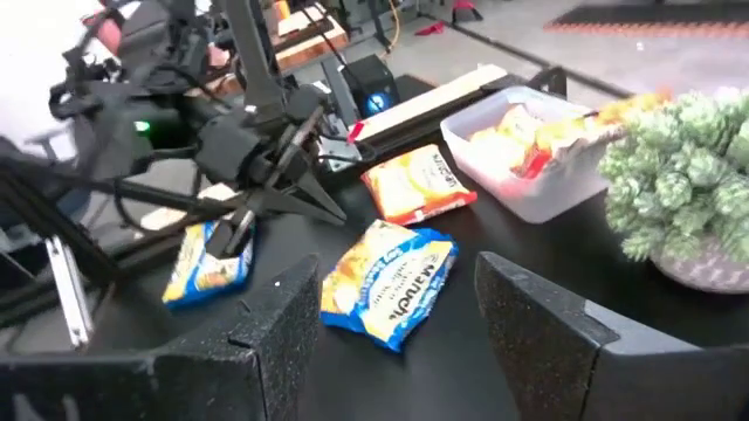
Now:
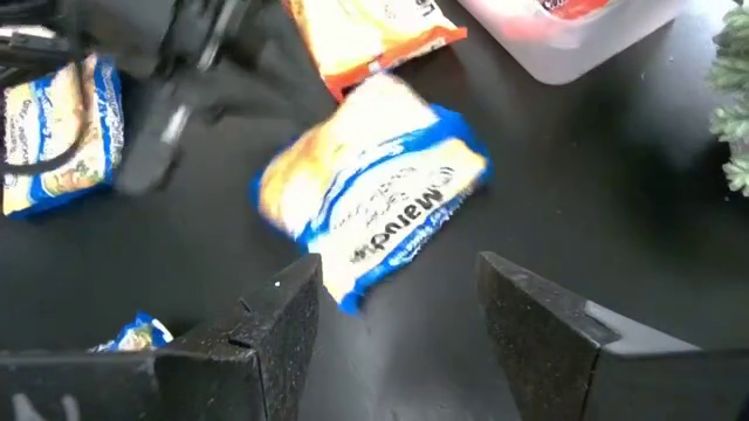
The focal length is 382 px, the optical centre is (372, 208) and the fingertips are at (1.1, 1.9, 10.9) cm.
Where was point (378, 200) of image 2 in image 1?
[397, 279]
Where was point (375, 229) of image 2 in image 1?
[399, 297]
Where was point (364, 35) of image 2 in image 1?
[413, 196]
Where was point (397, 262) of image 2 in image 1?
[418, 316]
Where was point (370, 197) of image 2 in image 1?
[392, 278]
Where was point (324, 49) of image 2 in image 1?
[387, 202]
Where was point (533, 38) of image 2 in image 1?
[514, 192]
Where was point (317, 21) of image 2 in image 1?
[385, 189]
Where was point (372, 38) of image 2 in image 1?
[418, 197]
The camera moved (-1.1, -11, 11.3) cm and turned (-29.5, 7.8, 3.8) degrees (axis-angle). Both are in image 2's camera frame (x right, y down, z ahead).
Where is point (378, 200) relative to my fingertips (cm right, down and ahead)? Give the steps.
Same point in image 1: (397, 279)
Lens distortion: small
Without the rotation = (397, 279) rotated by (29.5, -7.8, -3.8) degrees = (342, 76)
Disparity in y = 76 − 200 = -124 px
Pixels from centre = 76 − 208 = -132 px
Depth = (focal length × move down − pixels from centre × move ahead) ÷ disparity = (382 × (-11) − (-132) × 11.3) ÷ (-124) = (-4202 − (-1491.6)) ÷ (-124) = -2710.4 ÷ (-124) = 21.9 cm
Right of the camera = (x − centre x) × depth ÷ focal length = (378 − 372) × 21.9 ÷ 382 = 0.3 cm
Down from the camera = (y − centre y) × depth ÷ focal length = (200 − 208) × 21.9 ÷ 382 = -0.5 cm
Offset = (right, down, depth) − fingertips = (0.3, -0.5, 21.9) − (1.1, 1.9, 10.9) = (-0.8, -2.4, 11.0) cm
Between the fingers? no
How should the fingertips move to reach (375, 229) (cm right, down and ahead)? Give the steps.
Same point in image 1: (399, 297)
Lens distortion: small
Without the rotation = (399, 297) rotated by (29.5, -7.8, -3.8) degrees = (345, 95)
Disparity in y = 95 − 229 = -134 px
Pixels from centre = 95 − 208 = -113 px
Depth = (focal length × move down − pixels from centre × move ahead) ÷ disparity = (382 × (-11) − (-113) × 11.3) ÷ (-134) = (-4202 − (-1276.9)) ÷ (-134) = -2925.1 ÷ (-134) = 21.8 cm
Right of the camera = (x − centre x) × depth ÷ focal length = (375 − 372) × 21.8 ÷ 382 = 0.2 cm
Down from the camera = (y − centre y) × depth ÷ focal length = (229 − 208) × 21.8 ÷ 382 = 1.2 cm
Offset = (right, down, depth) − fingertips = (0.2, 1.2, 21.8) − (1.1, 1.9, 10.9) = (-0.9, -0.7, 10.9) cm
Between the fingers? no
